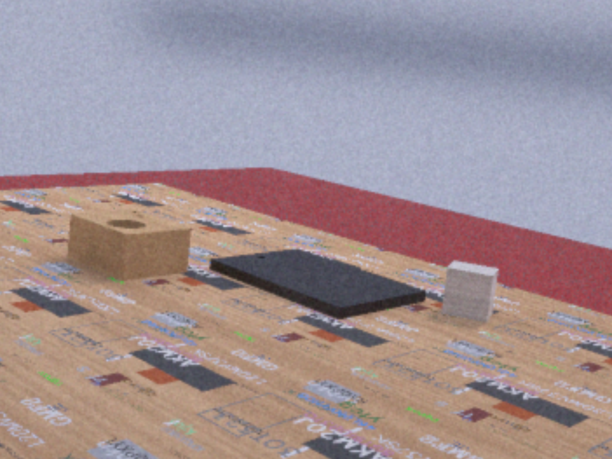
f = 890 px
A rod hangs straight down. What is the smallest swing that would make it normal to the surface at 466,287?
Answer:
90 deg
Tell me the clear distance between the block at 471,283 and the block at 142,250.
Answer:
23.7 cm
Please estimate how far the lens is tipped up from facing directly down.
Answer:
79 deg
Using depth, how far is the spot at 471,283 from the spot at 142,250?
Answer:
29.2 cm
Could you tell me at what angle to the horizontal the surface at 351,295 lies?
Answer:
1 deg
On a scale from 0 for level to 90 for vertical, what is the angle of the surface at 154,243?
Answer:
90 deg
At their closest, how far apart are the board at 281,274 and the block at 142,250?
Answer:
2.7 cm
